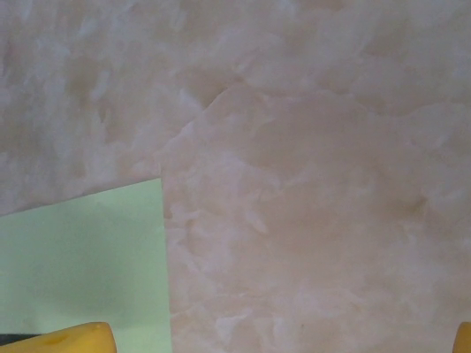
Q: Estimate how far the green paper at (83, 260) sits to the left or right of the gripper tips.
A: left 15.0 cm
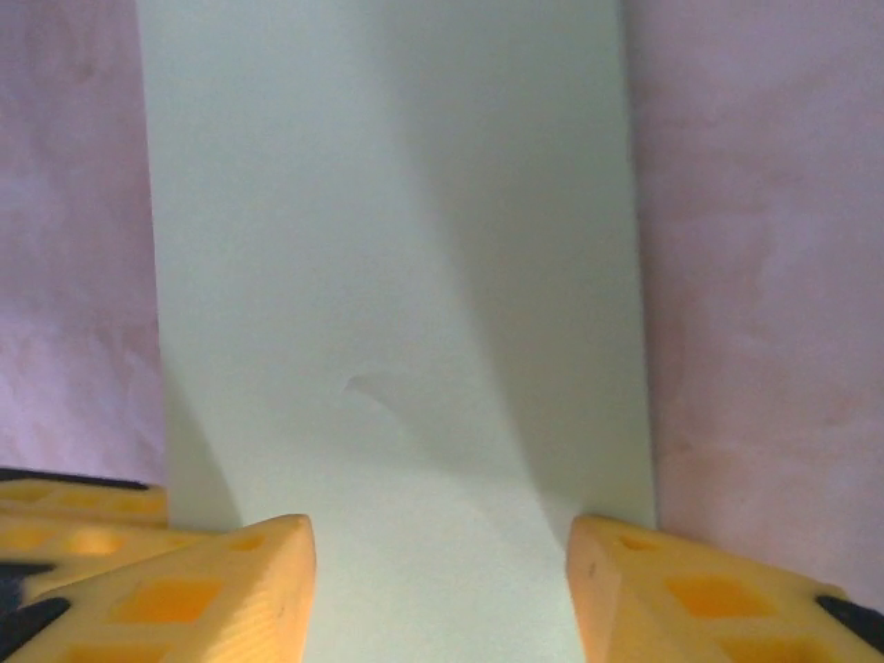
Q: Estimate how far the paper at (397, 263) sits to the left or right of the gripper tips.
A: left 0.9 cm
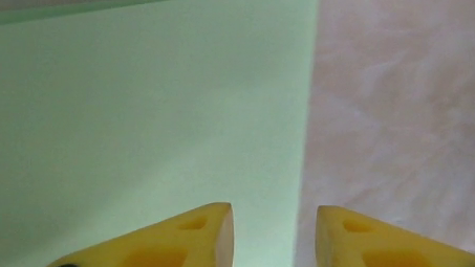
Q: Estimate how far the green paper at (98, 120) sits to the left or right of the gripper tips.
A: left 4.1 cm
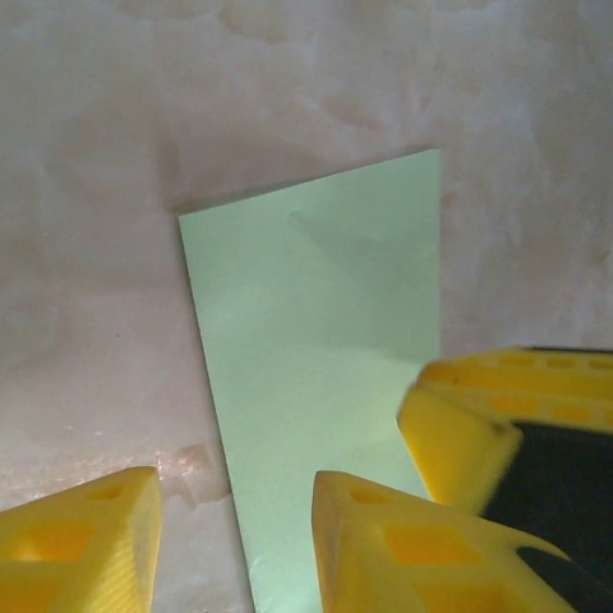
Q: Estimate how far the green paper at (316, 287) sits to the left or right of the gripper tips.
A: right 2.4 cm
